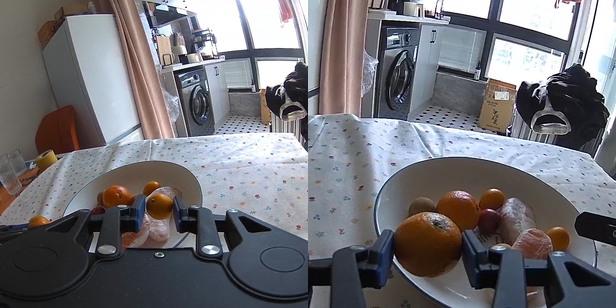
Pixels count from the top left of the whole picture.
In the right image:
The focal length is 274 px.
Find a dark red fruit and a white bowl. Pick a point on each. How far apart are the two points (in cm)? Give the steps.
Dark red fruit: pixel (489, 220), depth: about 25.0 cm
White bowl: pixel (395, 183), depth: about 25.6 cm
Offset in the image plane: about 9.5 cm
Depth offset = 25.6 - 25.0 = 0.6 cm
Total distance = sqrt(offset in the image plane^2 + depth offset^2) = sqrt(9.5^2 + 0.6^2) = 9.5 cm
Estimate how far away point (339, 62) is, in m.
1.069
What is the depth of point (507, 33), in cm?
238.4
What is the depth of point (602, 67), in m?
1.486
